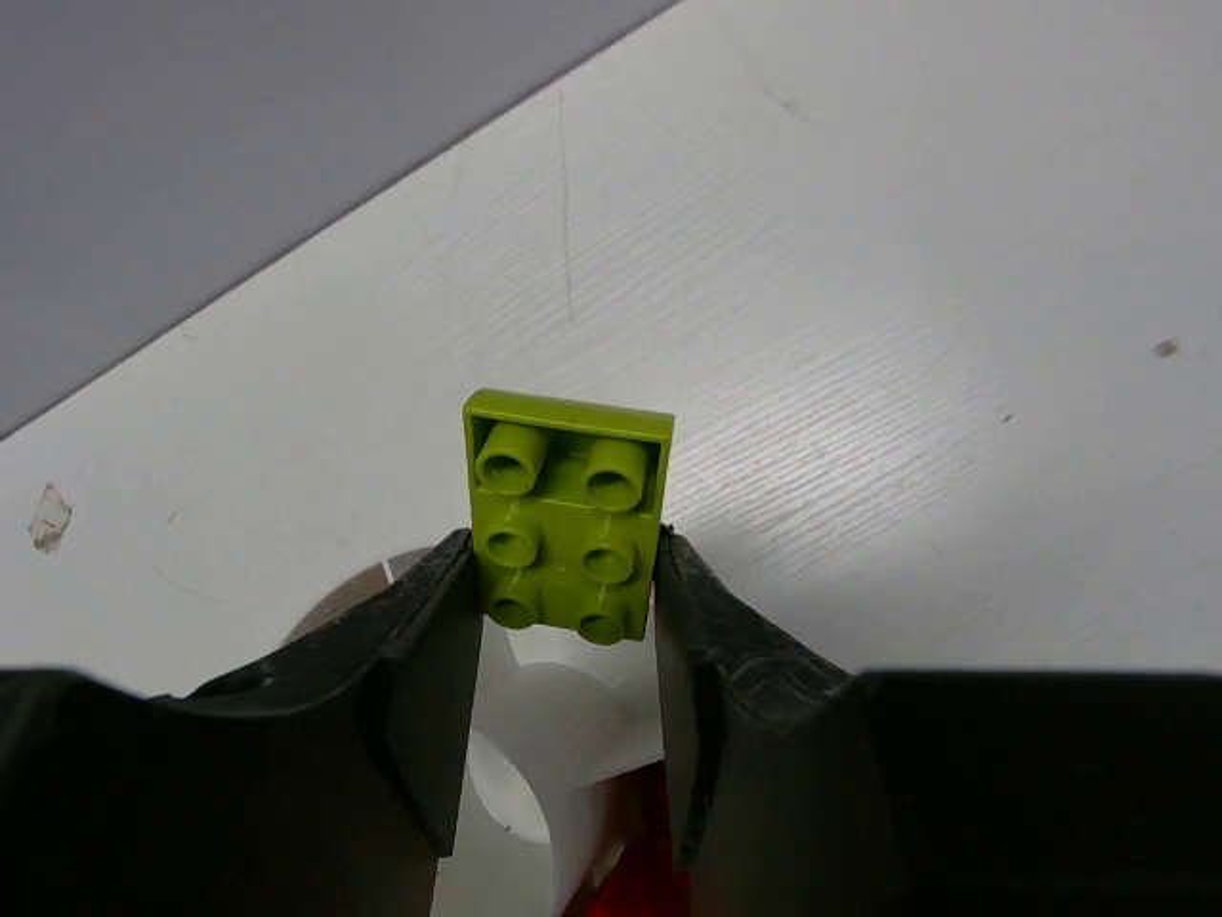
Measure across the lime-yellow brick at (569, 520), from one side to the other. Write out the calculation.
Real span ~ 3.2 cm
Edge pixels: (471, 507), (657, 532)
Span in pixels = sqrt((657 - 471)**2 + (532 - 507)**2) = 188 px
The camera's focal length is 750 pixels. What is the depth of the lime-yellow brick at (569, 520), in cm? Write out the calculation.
Distance = focal length * real span / span in pixels = 750 * 3.2 / 188 = 12.8 cm
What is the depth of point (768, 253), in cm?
28.8
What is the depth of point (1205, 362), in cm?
24.9
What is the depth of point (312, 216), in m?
0.328
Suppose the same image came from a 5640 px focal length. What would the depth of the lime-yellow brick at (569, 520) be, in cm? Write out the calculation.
Distance = focal length * real span / span in pixels = 5640 * 3.2 / 188 = 96.0 cm
